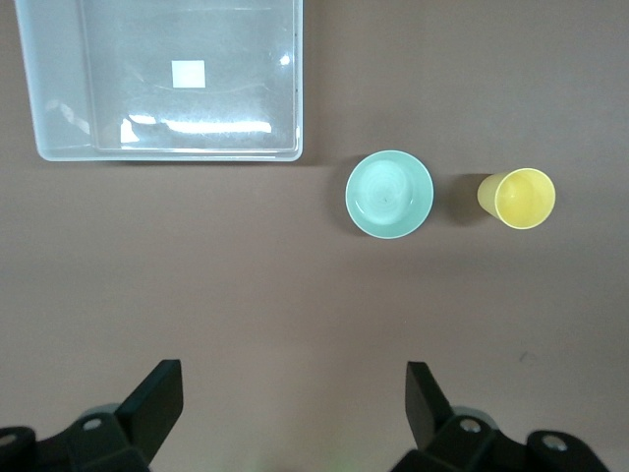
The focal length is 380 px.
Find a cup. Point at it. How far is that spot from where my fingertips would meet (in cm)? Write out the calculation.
Where the fingertips would meet: pixel (293, 384), depth: about 16.4 cm
Cup: pixel (518, 197), depth: about 53.2 cm
Forward = object depth - fingertip depth = 53.2 - 16.4 = 36.8 cm
Right of the fingertips: about 29.3 cm
Down from the fingertips: about -12.3 cm
Distance = sqrt(forward^2 + right^2 + down^2) = sqrt(36.8^2 + 29.3^2 + (-12.3)^2) = 48.6 cm
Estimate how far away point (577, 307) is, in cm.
59.6
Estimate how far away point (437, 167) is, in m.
0.553
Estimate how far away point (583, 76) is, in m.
0.525
